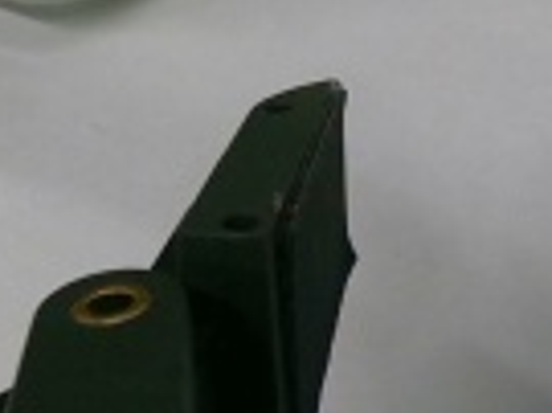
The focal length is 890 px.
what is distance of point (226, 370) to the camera 7.8 cm
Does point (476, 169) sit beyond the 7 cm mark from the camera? Yes
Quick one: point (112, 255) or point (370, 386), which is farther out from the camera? Point (112, 255)
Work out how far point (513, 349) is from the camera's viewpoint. 13.3 cm
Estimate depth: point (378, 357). 13.7 cm
